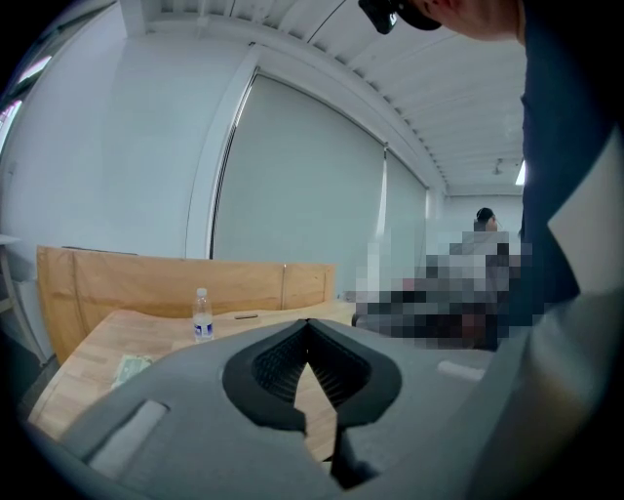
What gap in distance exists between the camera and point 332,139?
1277 mm

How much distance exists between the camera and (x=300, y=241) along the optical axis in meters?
1.21

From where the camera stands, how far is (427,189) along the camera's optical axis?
9.619 feet

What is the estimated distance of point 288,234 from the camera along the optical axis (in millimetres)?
1133

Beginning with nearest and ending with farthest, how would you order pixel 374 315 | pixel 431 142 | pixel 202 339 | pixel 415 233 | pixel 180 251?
pixel 374 315 → pixel 202 339 → pixel 180 251 → pixel 431 142 → pixel 415 233

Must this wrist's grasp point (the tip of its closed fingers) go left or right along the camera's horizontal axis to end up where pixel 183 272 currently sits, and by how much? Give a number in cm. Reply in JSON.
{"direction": "left", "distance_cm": 62.5}

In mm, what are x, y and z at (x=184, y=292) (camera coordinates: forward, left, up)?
(574, 623, -216)

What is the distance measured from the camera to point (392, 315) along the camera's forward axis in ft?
0.40

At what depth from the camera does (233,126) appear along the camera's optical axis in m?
0.78

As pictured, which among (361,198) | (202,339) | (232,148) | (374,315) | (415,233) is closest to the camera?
(374,315)

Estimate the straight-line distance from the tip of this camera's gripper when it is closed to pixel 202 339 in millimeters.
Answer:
533

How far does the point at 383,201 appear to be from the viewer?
1.85 m

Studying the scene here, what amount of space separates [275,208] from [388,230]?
1.67 metres

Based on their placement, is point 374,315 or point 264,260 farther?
point 264,260

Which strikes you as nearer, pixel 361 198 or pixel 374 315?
pixel 374 315

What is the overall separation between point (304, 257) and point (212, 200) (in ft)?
2.65

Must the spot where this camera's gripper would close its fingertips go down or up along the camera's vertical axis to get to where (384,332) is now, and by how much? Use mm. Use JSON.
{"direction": "down", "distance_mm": 26}

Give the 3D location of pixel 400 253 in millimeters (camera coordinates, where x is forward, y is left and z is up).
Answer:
(2278, -1496, -84)

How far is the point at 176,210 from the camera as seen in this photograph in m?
0.56

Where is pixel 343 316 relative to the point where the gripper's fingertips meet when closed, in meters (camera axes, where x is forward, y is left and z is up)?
(0.728, -0.185, -0.363)

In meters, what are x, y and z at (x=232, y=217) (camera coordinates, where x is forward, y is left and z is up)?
(0.883, 0.518, 0.204)

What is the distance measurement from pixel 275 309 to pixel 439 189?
14.874ft

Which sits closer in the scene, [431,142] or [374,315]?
[374,315]

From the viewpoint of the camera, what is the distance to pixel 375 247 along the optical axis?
6.042ft

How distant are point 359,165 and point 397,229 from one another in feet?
3.96

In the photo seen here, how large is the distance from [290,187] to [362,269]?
124.2 cm

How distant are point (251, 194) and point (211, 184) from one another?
323 millimetres
